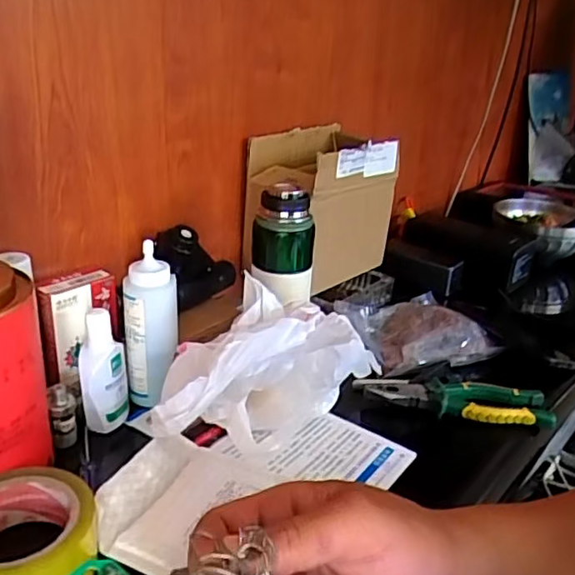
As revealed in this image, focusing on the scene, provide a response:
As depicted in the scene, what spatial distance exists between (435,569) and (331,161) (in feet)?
1.647

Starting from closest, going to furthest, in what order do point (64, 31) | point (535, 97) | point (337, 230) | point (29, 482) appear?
1. point (29, 482)
2. point (64, 31)
3. point (337, 230)
4. point (535, 97)

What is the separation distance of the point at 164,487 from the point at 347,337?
196 mm

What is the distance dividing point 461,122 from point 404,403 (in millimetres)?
707

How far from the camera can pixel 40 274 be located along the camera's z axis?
58.5 cm

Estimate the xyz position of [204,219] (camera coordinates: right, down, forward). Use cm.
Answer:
(-10.1, -8.3, 73.8)

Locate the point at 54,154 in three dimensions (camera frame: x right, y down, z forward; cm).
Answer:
(-21.9, -12.5, 57.0)

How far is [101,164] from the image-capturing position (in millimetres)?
614

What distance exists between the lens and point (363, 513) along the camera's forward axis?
0.262 m

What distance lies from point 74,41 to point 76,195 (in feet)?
0.463

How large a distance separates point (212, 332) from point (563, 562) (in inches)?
16.35

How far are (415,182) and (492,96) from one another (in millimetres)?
247

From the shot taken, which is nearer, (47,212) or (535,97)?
(47,212)

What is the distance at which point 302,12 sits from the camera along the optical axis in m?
0.731

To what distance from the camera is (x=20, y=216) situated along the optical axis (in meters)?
0.551

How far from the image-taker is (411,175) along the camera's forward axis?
1.089 meters

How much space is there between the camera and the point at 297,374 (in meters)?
0.533

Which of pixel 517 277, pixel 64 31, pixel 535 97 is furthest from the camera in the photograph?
pixel 535 97

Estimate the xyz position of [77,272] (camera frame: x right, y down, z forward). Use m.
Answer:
(-0.211, -0.015, 0.611)

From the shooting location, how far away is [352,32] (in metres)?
0.783

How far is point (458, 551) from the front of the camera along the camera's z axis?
0.920ft

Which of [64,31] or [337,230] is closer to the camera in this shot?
[64,31]

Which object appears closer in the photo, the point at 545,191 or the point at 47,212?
the point at 47,212
